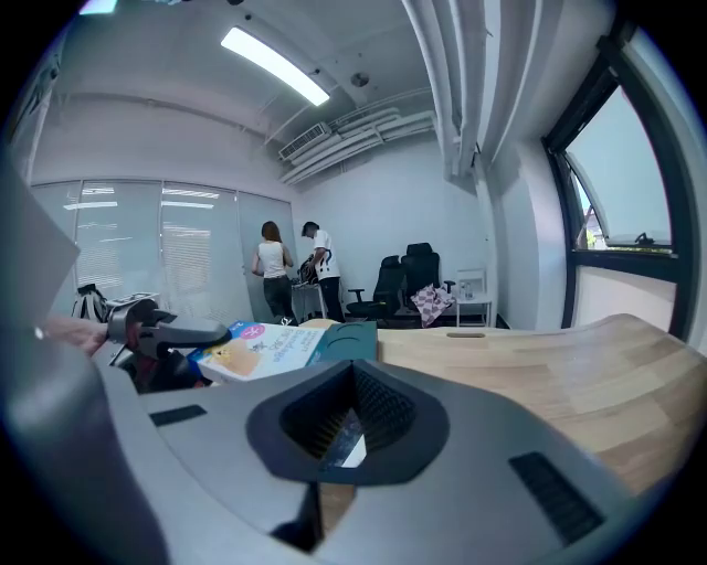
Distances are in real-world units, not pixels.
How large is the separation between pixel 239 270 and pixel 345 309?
1874 mm

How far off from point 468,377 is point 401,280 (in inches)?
76.48

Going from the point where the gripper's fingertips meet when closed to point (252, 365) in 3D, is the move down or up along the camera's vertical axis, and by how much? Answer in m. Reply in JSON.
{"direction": "down", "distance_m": 0.026}

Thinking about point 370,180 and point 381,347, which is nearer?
point 381,347

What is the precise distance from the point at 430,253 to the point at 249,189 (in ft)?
10.10

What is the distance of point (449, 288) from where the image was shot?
189.7cm

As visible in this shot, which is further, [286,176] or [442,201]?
[286,176]

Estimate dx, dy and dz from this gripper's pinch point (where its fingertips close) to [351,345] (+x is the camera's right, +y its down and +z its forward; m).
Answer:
(0.002, 0.106, 0.268)

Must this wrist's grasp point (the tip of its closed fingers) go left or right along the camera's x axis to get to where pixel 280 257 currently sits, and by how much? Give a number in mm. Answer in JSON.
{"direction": "left", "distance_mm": 961}

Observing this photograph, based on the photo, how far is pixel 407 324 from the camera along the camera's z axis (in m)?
2.34

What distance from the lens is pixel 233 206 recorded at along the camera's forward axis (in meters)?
2.16

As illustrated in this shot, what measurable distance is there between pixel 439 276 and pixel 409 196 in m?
1.25

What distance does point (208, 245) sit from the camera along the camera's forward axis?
1860mm

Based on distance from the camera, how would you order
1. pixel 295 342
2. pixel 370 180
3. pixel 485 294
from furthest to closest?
pixel 370 180 → pixel 485 294 → pixel 295 342

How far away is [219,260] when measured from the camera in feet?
6.55

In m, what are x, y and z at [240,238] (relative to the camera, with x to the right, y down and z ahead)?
(-1.773, -0.616, 2.274)

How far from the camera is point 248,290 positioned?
7.735 ft

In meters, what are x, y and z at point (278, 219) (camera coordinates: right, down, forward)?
(-1.428, -1.131, 2.922)

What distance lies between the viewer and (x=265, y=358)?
13.7cm

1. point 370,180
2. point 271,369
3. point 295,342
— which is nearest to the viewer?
point 271,369

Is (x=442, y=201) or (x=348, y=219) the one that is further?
(x=348, y=219)

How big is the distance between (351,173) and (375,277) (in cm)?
188.4

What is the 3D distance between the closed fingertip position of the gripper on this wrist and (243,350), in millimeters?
115

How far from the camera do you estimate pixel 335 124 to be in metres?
2.02

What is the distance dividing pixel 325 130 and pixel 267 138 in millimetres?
1169

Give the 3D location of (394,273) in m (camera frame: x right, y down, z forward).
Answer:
(0.568, -0.073, 2.277)

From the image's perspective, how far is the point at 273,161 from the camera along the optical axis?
2742 millimetres
